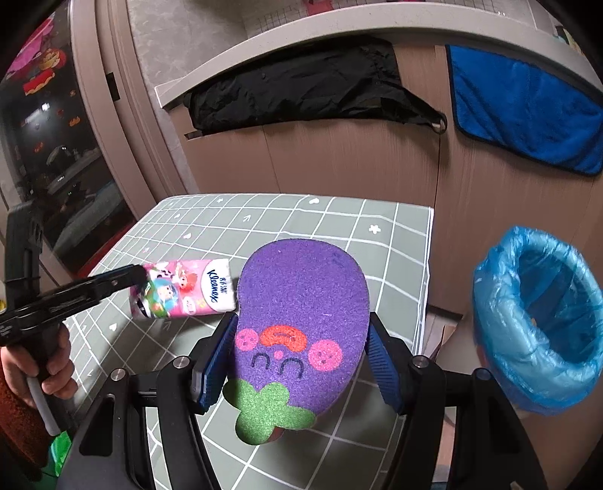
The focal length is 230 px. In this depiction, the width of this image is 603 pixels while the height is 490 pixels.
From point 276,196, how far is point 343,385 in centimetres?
33.2

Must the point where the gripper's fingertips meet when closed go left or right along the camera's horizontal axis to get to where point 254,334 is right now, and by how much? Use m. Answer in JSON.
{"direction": "left", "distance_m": 0.021}

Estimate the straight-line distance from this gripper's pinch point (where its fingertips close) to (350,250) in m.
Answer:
0.140

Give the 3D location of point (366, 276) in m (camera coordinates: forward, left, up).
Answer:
(0.223, -0.066, -0.021)

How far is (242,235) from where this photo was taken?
320 millimetres

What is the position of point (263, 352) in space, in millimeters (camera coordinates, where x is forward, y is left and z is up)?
(92, 15, -41)

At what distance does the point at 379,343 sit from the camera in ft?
0.291

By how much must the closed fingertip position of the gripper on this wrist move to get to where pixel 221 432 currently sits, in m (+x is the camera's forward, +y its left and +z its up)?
(0.010, 0.064, -0.107)

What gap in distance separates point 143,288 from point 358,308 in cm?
20.7

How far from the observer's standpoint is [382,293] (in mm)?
206

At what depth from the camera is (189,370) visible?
0.227 feet

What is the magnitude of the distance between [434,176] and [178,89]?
82.1cm

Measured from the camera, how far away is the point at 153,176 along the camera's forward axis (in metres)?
0.792

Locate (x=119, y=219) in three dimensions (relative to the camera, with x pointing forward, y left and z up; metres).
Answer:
(1.058, 1.066, 0.211)

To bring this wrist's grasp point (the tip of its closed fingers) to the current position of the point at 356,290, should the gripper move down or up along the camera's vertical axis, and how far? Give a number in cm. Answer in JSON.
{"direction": "up", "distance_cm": 2.0}

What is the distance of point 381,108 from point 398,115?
36mm

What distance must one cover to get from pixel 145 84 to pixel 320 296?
1026 millimetres

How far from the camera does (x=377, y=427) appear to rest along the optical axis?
4.95 inches

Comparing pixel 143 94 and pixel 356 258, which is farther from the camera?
pixel 143 94

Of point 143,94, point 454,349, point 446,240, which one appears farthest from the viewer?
point 143,94

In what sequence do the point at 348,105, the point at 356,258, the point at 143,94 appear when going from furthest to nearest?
1. the point at 143,94
2. the point at 348,105
3. the point at 356,258

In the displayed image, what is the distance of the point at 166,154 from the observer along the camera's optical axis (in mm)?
775

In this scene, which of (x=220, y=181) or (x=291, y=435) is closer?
(x=291, y=435)

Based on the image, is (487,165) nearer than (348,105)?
Yes

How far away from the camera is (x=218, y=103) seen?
541mm

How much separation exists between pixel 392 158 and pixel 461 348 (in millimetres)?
368

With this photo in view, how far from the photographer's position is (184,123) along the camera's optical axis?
704 millimetres
